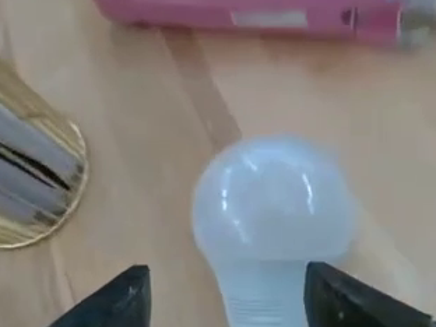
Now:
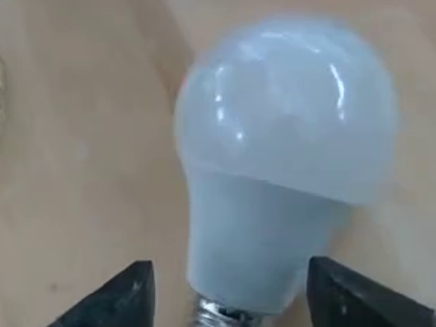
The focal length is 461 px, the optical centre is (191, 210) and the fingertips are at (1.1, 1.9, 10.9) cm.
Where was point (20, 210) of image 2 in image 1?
[99, 256]
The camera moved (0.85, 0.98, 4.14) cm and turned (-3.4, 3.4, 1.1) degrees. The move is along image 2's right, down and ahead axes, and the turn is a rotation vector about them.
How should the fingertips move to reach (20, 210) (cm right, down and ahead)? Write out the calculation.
Same point in image 1: (99, 256)
Lens distortion: small
Without the rotation = (99, 256) rotated by (3.4, -3.4, -1.1) degrees = (71, 231)
Shift in x = 71 - 20 = 51 px
Pixels from centre = 71 - 191 = -120 px
Depth = (focal length · move right - pixels from centre · move ahead) / shift = (461 · 0.85 - (-120) · 4.14) / 51 = (391.85 - (-496.8)) / 51 = 888.65 / 51 = 17.4 cm
Right of the camera = (x - centre x) · depth / focal length = (20 - 191) · 17.4 / 461 = -6.5 cm
Down from the camera = (y - centre y) · depth / focal length = (210 - 210) · 17.4 / 461 = 0.0 cm
Offset = (right, down, depth) - fingertips = (-6.5, 0.0, 17.4) - (1.1, 1.9, 10.9) = (-7.6, -1.9, 6.5) cm
If I closed now, would that point be between the fingertips? no
